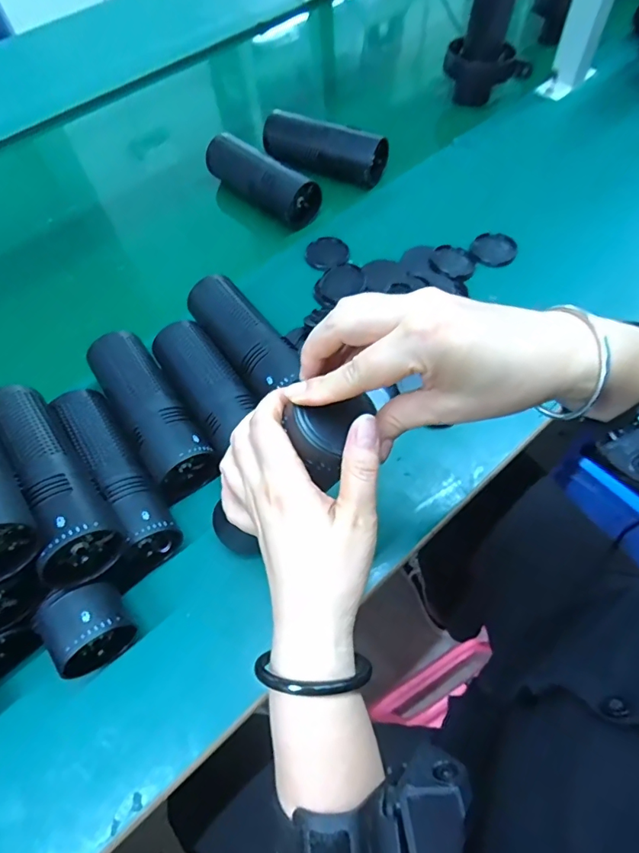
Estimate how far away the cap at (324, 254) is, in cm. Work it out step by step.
Edge pixels: (305, 254), (349, 254)
Physical span: about 5.1 cm
Span in the image = 349 - 305 = 44 px
Focal length: about 470 px
Depth = focal length * physical span / span in the image = 470 * 5.1 / 44 = 54.5 cm
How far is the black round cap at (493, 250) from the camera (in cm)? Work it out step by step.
Edge pixels: (468, 250), (518, 250)
Physical span: about 5.6 cm
Span in the image = 518 - 468 = 50 px
Depth = focal length * physical span / span in the image = 470 * 5.6 / 50 = 52.6 cm
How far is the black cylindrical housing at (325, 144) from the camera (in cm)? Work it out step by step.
Edge pixels: (262, 131), (386, 166)
Physical span: about 16.7 cm
Span in the image = sqrt((386 - 262)^2 + (166 - 131)^2) = 129 px
Depth = focal length * physical span / span in the image = 470 * 16.7 / 129 = 60.8 cm
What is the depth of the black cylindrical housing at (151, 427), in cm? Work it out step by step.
Edge pixels: (101, 336), (200, 488)
Physical span: about 16.0 cm
Span in the image = sqrt((200 - 101)^2 + (488 - 336)^2) = 181 px
Depth = focal length * physical span / span in the image = 470 * 16.0 / 181 = 41.5 cm
